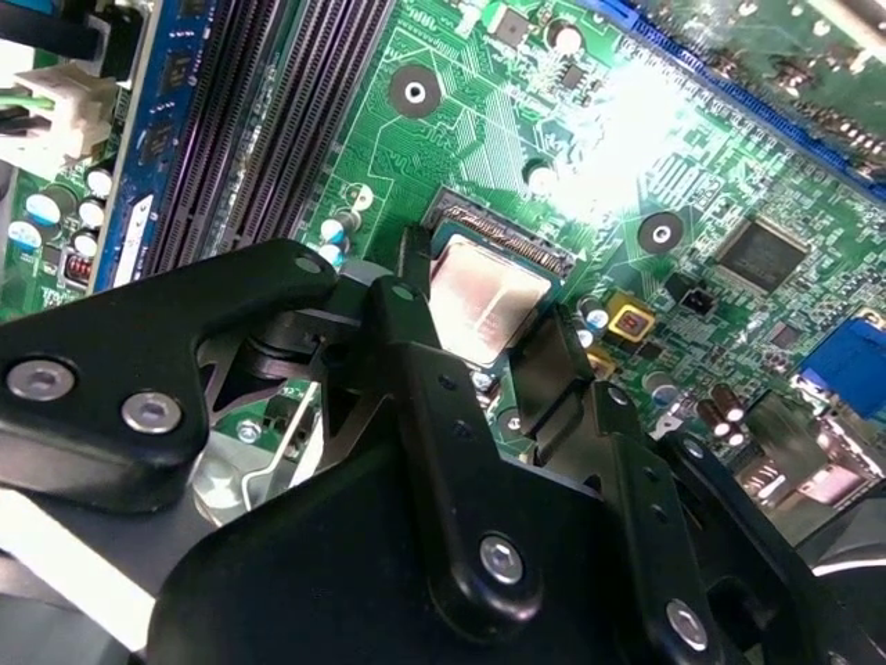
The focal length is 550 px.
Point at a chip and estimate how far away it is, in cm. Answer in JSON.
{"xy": [762, 255], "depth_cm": 15.0}
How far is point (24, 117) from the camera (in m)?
0.106
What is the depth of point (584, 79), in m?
0.128
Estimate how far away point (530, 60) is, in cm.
12.6
